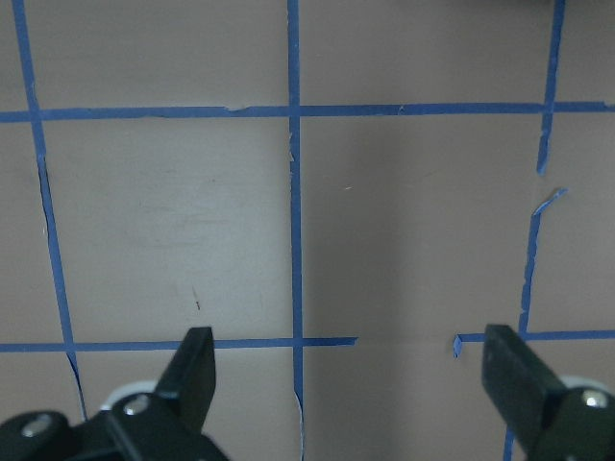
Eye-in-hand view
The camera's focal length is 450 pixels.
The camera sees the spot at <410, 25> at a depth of 39.8 centimeters.
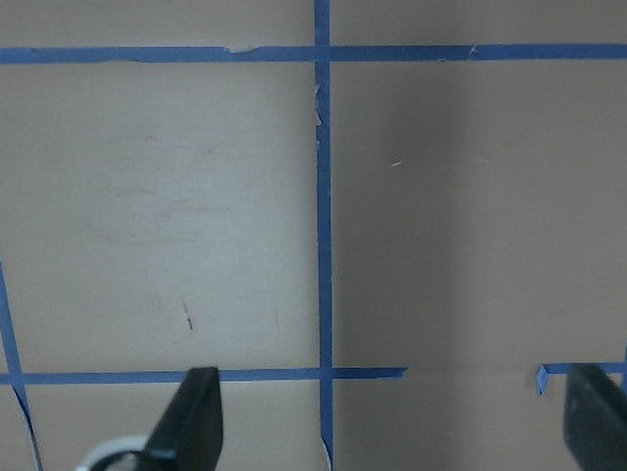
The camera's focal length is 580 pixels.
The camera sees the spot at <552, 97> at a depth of 38.1 centimeters.
